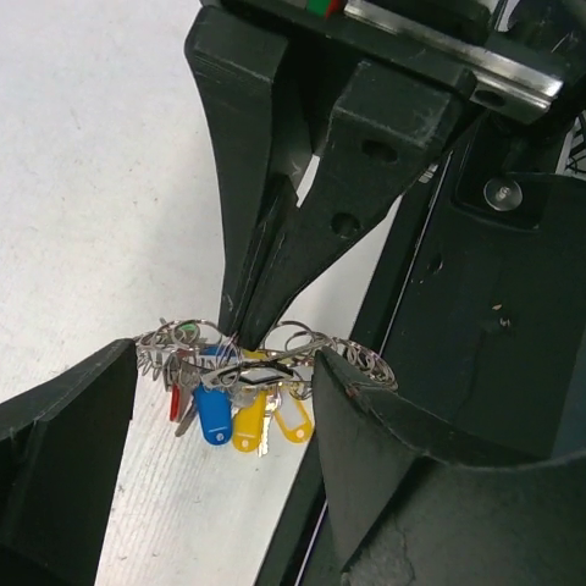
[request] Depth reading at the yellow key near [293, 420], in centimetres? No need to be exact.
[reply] 36 centimetres
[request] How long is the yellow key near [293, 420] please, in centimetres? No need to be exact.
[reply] 4 centimetres
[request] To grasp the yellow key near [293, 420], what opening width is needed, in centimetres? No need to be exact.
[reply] 2 centimetres
